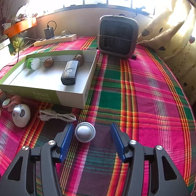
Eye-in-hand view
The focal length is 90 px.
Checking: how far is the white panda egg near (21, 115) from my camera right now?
approximately 10.7 cm
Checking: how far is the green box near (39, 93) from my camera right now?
approximately 12.6 cm
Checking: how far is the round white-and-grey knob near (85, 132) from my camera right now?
approximately 9.9 cm
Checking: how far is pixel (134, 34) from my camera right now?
approximately 19.3 cm
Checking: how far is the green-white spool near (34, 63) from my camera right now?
approximately 19.7 cm
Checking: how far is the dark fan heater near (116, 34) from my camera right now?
approximately 21.0 cm
